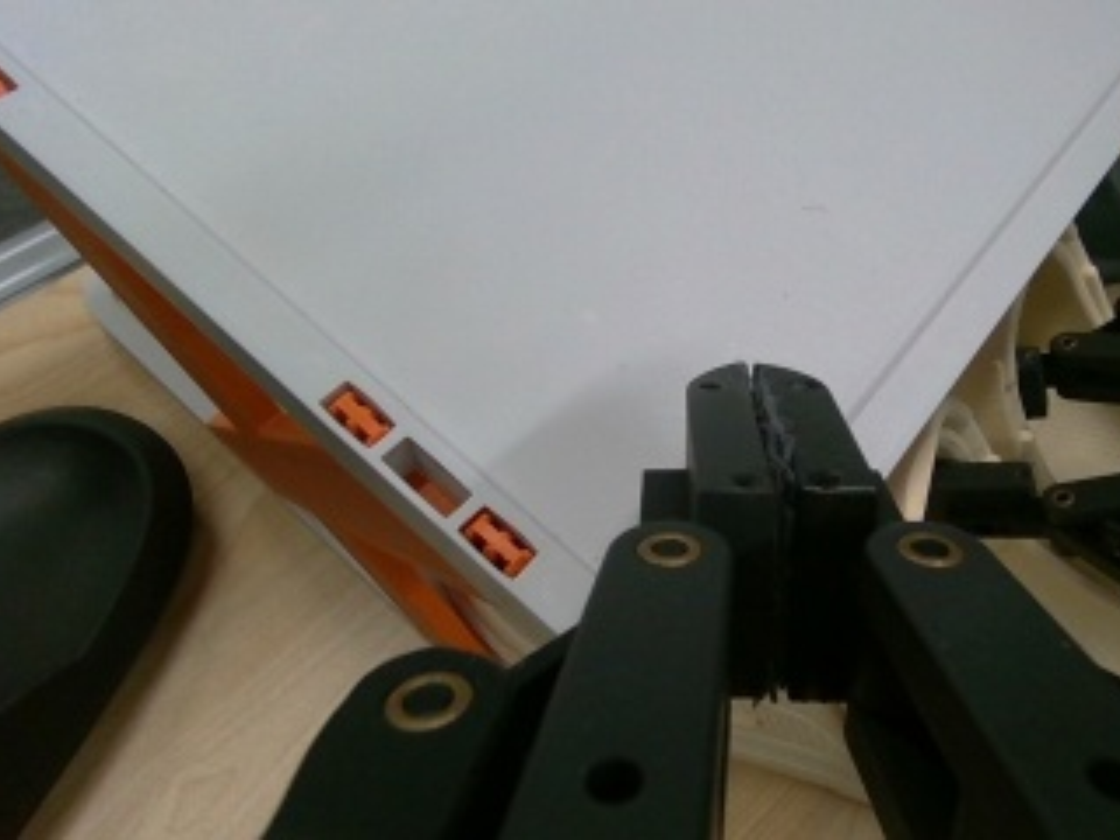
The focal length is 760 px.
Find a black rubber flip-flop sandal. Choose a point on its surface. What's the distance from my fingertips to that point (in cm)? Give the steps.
Where the fingertips would meet: at (743, 433), depth ~ 11.2 cm
Black rubber flip-flop sandal: at (61, 488), depth ~ 23.5 cm
Forward = object depth - fingertip depth = 23.5 - 11.2 = 12.3 cm
Right of the fingertips ~ -20.2 cm
Down from the fingertips ~ 1.9 cm
Total distance = sqrt(forward**2 + right**2 + down**2) = sqrt(12.3**2 + (-20.2)**2 + 1.9**2) = 23.7 cm
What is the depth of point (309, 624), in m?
0.250
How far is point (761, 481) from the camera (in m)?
0.078
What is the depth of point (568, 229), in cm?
12.3
